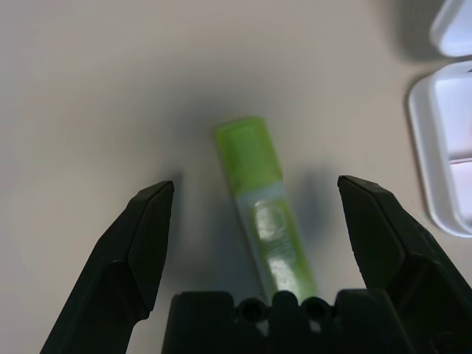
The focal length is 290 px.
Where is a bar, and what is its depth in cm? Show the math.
Location: (258, 200)
Opposite edges: (240, 219), (287, 204)
Size in the image = sqrt((287 - 240)^2 + (219 - 204)^2) = 49 px
Actual size: about 2.4 cm
Depth = focal length * actual size / size in the image = 290 * 2.4 / 49 = 14.2 cm
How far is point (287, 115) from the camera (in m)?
0.15
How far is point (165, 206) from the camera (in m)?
0.11
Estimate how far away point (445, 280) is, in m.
0.07
